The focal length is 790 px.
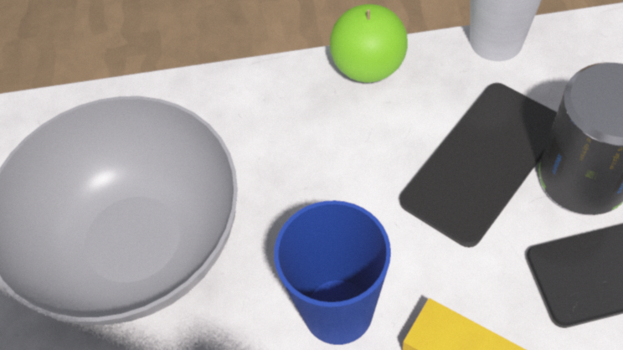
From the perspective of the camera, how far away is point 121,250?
64.3 cm

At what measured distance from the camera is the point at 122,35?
6.027 ft

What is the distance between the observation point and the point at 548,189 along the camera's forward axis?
0.638 m

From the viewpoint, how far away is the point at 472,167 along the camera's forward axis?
0.656 m

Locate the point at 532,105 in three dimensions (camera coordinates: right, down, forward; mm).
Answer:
(192, -60, 684)

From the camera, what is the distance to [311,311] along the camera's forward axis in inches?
20.44

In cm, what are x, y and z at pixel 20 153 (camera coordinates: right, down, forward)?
(-22.9, -1.7, 62.5)

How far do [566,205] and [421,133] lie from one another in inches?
5.35

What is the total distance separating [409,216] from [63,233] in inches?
11.16

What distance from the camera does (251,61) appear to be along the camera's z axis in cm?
74.1

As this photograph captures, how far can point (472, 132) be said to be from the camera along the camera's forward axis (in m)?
0.674

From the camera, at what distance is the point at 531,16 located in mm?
673

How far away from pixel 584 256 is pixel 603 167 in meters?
0.079

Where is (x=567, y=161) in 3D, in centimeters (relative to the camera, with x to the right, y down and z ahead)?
(19.1, -1.0, 59.0)

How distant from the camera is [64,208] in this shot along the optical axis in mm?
655
